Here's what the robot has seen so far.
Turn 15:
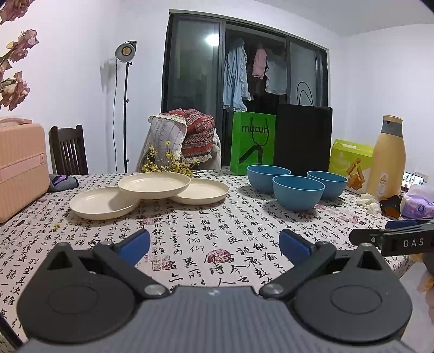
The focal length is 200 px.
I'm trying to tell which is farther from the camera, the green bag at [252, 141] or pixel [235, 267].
the green bag at [252, 141]
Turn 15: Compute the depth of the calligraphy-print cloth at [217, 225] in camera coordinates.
0.4 m
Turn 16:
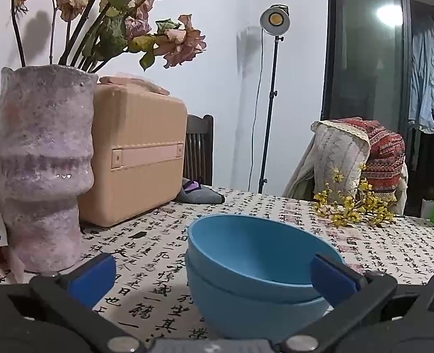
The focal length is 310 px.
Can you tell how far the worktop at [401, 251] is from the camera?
0.5 m
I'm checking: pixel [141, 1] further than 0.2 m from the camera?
yes
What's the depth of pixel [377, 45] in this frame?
2.1 m
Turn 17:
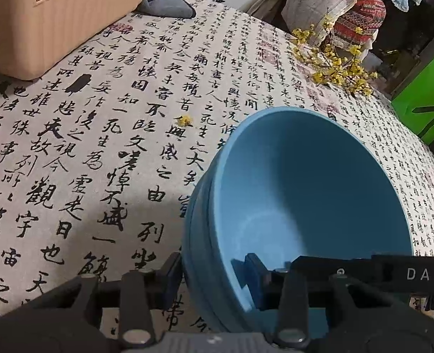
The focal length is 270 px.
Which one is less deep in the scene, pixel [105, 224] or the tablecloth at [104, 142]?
pixel [105, 224]
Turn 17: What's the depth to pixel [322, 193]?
0.2 m
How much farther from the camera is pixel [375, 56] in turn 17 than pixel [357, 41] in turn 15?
1.0 m
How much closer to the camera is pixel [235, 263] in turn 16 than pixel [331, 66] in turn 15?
2.1 m
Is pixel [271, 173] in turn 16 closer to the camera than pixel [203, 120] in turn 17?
no
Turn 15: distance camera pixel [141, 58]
1.8 m
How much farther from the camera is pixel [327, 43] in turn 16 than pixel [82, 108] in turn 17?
1.8 m
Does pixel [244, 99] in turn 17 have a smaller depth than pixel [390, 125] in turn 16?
yes
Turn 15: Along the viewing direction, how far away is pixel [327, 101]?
2.7 m
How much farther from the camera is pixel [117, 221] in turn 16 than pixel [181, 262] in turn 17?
0.4 m
